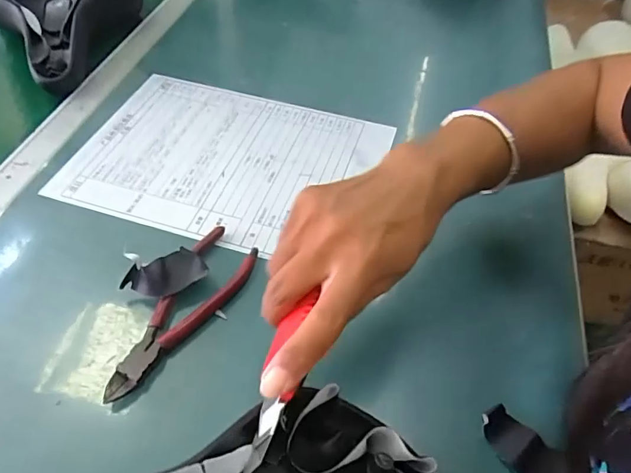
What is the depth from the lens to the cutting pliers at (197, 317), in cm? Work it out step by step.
Opposite edges: (221, 227), (105, 403)
Physical span parallel to the image plane ≈ 16.0 cm
Apparent span = √((221 − 105)² + (403 − 227)²) = 211 px
Focal length ≈ 470 px
Distance = focal length × physical span ÷ apparent span = 470 × 16.0 ÷ 211 = 35.6 cm
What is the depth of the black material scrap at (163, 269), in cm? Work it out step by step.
Opposite edges: (121, 281), (208, 271)
Physical span parallel to the image plane ≈ 6.8 cm
Apparent span = √((208 − 121)² + (281 − 271)²) = 88 px
Distance = focal length × physical span ÷ apparent span = 470 × 6.8 ÷ 88 = 36.3 cm
